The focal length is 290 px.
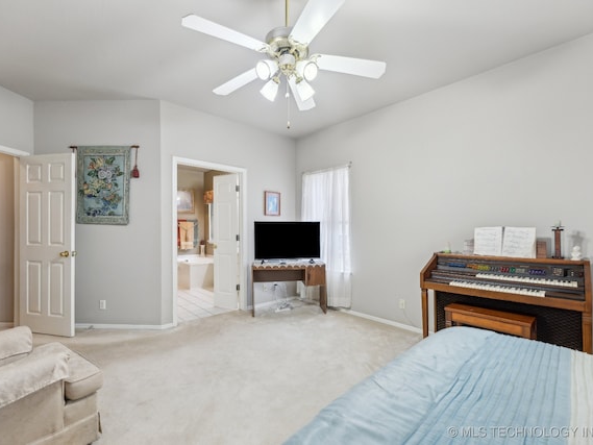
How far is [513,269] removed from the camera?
2347 millimetres

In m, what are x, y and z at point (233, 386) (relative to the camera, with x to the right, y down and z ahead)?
(-0.48, 1.26, 2.24)

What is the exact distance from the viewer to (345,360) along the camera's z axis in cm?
264

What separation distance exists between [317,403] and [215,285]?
114 inches

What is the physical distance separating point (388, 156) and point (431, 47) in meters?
1.35

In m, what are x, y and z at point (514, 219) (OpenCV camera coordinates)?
(1.98, -0.03, 2.57)

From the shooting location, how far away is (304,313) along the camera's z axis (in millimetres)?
4045

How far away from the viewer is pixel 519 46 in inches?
92.1

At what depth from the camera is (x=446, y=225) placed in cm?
303

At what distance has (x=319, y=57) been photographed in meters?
1.80

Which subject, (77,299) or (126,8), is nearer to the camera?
(126,8)

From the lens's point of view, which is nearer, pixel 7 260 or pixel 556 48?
pixel 556 48

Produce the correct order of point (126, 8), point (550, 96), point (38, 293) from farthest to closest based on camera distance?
1. point (38, 293)
2. point (550, 96)
3. point (126, 8)

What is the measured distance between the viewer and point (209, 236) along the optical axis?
6.59 metres

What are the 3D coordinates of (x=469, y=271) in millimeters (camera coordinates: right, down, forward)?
(1548, 437, 2539)

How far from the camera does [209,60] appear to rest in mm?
2594

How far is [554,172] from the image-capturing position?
2361 mm

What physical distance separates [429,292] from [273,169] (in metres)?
2.88

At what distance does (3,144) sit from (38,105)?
2.15 feet

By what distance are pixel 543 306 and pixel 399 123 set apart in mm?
2320

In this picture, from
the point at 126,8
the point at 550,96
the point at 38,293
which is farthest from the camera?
the point at 38,293

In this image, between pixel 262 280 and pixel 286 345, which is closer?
pixel 286 345

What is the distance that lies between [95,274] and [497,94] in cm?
473
